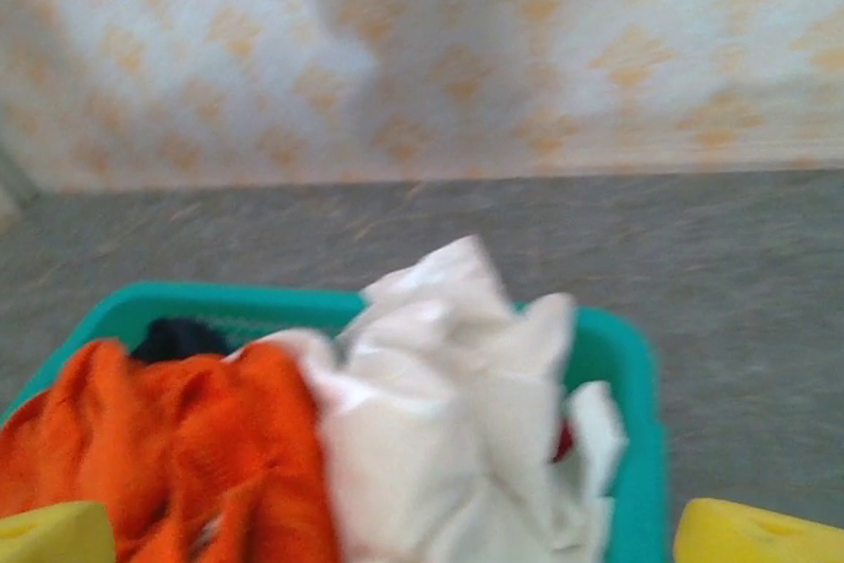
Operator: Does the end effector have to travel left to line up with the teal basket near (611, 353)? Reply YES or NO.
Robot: NO
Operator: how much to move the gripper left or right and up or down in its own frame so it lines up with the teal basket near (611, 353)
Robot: right 10.6 cm, down 6.4 cm
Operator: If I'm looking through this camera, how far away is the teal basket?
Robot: 27.1 cm
